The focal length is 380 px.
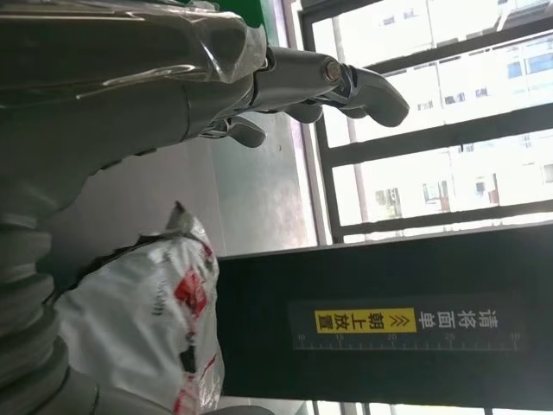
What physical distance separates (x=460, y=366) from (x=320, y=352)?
12.6 cm

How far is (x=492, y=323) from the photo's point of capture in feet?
0.93

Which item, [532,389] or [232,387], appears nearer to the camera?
[532,389]

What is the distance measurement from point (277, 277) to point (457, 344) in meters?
0.17

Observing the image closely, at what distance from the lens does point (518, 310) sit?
0.27 meters

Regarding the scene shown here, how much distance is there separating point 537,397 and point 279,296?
23.2cm

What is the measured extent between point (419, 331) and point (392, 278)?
50mm

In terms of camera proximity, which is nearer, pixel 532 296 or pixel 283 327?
pixel 532 296

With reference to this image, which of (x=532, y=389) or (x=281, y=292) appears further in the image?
(x=281, y=292)

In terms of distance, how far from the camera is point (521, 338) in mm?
274

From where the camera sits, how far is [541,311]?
0.27m

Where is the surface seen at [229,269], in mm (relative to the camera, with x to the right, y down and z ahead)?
(-49, 66, 404)

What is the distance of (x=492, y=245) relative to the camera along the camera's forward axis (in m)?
0.28

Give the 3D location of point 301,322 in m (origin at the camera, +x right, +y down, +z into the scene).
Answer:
(0.026, 0.112, 0.363)

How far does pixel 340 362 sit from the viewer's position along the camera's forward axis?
1.135 feet

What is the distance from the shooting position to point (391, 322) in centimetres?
32.1

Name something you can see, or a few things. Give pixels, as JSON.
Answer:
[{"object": "windows", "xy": [479, 113]}]

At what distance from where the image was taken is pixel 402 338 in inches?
12.50
